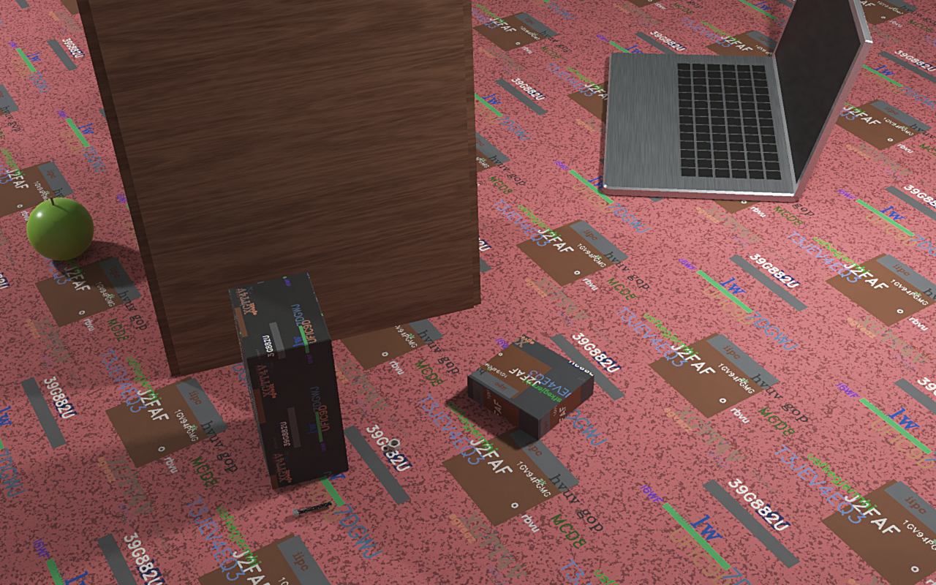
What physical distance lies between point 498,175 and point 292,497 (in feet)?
1.709

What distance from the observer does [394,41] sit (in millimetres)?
1022

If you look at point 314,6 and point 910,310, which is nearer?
point 314,6

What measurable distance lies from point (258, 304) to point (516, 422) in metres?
0.258

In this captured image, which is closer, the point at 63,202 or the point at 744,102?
the point at 63,202

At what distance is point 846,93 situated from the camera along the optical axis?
4.139 ft

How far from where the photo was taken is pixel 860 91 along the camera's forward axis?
1.539 m

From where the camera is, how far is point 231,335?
1154 mm

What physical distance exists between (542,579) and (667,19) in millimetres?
986

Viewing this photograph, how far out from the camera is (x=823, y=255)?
1280 millimetres

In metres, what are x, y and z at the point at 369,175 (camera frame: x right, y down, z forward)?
(-0.089, -0.105, 1.095)

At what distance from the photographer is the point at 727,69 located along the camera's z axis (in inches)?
61.63

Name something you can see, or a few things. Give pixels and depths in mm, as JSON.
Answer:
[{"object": "bolt", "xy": [310, 509], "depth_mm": 1025}]

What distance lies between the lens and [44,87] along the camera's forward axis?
161.3 centimetres

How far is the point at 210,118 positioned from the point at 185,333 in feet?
0.748

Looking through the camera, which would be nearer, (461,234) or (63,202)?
(461,234)

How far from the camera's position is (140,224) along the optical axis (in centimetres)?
105.5

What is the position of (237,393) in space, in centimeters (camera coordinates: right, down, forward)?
(-21.7, 9.5, 114.5)
